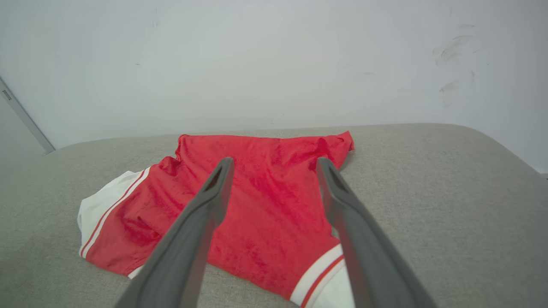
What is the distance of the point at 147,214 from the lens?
0.857ft

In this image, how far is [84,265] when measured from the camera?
24.3cm

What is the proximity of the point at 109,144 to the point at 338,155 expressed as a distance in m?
0.575

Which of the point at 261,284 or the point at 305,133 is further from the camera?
the point at 305,133

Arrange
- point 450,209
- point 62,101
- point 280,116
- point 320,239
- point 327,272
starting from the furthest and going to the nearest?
1. point 62,101
2. point 280,116
3. point 450,209
4. point 320,239
5. point 327,272

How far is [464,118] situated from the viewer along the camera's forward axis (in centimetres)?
56.9

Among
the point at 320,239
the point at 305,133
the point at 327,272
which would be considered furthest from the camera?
the point at 305,133

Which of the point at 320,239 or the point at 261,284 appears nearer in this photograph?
the point at 261,284

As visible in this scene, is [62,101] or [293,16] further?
[62,101]

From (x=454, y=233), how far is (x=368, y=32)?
0.469 metres

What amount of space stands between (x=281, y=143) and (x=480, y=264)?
0.929 ft

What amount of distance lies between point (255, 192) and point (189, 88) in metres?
0.483

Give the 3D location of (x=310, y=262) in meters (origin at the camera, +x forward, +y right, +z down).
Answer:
(0.187, 0.034, 0.100)

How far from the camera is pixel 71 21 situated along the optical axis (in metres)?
0.571

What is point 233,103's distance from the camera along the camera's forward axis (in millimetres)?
643

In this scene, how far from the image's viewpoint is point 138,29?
22.17 inches

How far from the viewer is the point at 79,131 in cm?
79.5

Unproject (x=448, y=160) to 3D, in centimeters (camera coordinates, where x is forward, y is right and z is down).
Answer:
(32.2, 27.7, 1.5)

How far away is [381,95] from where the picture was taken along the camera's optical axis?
1.868 feet

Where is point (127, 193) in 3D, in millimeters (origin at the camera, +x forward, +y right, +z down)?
(310, -219, 64)

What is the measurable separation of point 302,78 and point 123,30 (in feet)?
1.697

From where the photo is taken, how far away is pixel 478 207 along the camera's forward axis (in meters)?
0.245

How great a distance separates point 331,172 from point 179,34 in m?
0.630
